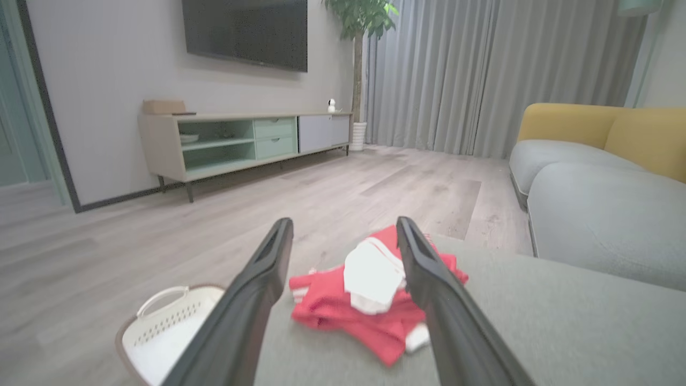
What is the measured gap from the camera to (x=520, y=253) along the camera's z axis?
1.151m

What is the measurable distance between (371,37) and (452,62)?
1212 millimetres

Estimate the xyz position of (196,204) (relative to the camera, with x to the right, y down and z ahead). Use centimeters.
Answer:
(-89.6, -0.3, 158.9)

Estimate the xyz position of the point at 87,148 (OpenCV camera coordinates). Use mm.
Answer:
(-1420, -312, 1389)

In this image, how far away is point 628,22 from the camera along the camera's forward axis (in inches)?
93.52

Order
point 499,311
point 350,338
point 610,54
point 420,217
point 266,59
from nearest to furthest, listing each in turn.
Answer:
point 350,338 → point 499,311 → point 420,217 → point 266,59 → point 610,54

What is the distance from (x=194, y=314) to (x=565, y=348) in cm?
71.6

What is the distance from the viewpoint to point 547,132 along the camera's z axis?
2334 mm

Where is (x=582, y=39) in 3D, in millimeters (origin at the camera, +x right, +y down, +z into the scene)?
(2501, -1741, 2602)

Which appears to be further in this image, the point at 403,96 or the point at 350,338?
the point at 403,96

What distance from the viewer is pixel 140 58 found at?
4.912ft

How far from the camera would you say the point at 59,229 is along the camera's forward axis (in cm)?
123.6

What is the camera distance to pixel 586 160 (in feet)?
4.358

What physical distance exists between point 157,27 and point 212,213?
3.913 ft

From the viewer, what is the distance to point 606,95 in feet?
8.648

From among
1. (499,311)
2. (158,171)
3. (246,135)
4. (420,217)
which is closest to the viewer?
(499,311)

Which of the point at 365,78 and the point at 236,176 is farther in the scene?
the point at 365,78

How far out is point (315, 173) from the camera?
7.585ft

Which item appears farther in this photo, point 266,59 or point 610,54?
point 610,54

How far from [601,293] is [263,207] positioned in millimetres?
1506

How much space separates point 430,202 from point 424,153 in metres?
1.945

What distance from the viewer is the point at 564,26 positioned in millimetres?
2641

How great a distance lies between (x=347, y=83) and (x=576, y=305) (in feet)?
11.597
